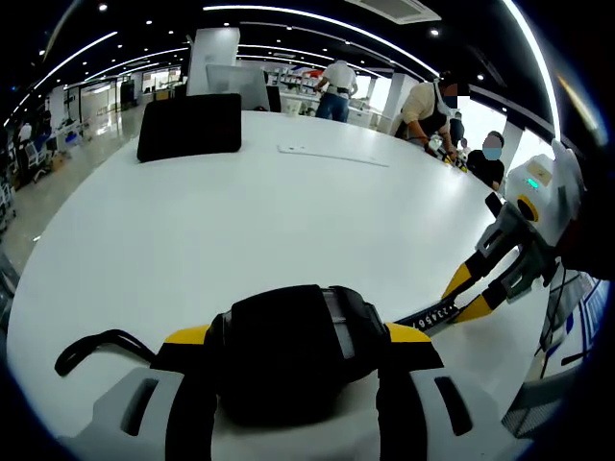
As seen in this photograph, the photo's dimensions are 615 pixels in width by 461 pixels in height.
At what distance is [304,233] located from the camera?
0.735 feet

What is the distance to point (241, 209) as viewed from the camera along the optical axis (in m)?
0.236

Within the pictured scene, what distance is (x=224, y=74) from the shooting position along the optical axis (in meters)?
0.745

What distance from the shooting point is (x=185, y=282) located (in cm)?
14.9

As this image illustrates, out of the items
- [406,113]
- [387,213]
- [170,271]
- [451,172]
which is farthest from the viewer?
[406,113]

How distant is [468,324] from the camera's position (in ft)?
0.568

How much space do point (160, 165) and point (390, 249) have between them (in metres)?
0.406

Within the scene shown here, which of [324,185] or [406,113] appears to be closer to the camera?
[324,185]

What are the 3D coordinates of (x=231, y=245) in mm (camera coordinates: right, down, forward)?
(-72, 11, 192)

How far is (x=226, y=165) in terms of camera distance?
0.319 m

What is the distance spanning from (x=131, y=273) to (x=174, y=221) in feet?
0.268

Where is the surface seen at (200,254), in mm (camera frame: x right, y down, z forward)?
(-99, 18, 175)

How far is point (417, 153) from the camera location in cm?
82.7

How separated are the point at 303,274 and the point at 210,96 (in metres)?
0.405

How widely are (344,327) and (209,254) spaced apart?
151mm

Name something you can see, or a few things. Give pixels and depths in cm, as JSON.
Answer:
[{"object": "black tape measure case", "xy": [289, 351], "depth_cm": 6.4}]

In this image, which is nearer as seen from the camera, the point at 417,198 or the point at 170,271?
the point at 170,271

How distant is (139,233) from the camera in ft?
0.569
